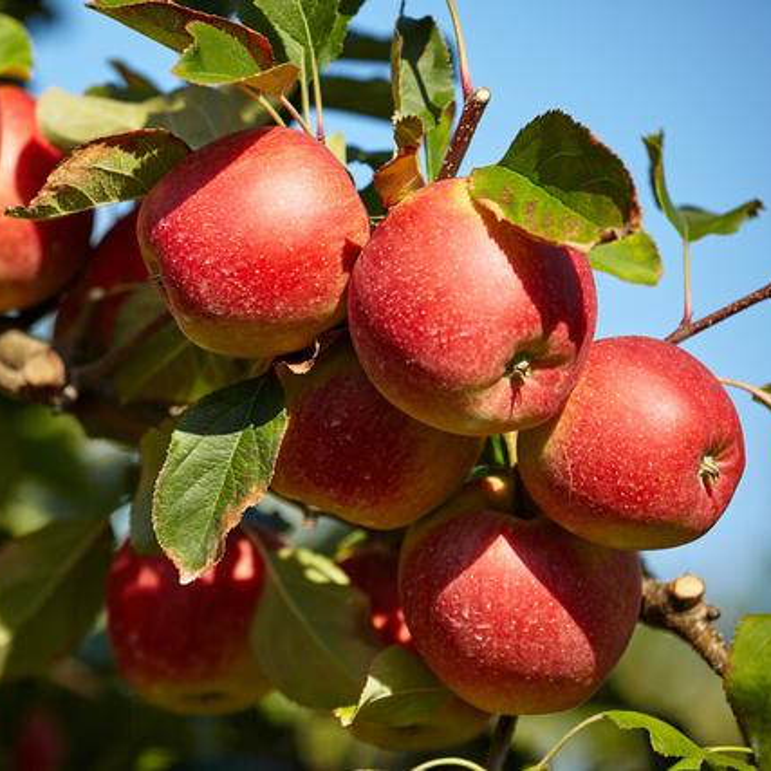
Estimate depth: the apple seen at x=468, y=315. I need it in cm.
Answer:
I'd say 61.6 cm.
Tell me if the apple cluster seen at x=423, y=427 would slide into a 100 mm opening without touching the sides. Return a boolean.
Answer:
false
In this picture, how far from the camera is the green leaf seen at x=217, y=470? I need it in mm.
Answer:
I'd say 659 mm.
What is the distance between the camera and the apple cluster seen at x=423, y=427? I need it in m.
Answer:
The camera is 0.673 m from the apple cluster seen at x=423, y=427.
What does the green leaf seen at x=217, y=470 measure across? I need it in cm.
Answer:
Around 3.2 cm, I'd say.
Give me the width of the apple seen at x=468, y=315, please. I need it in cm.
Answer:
I'd estimate 7.2 cm.
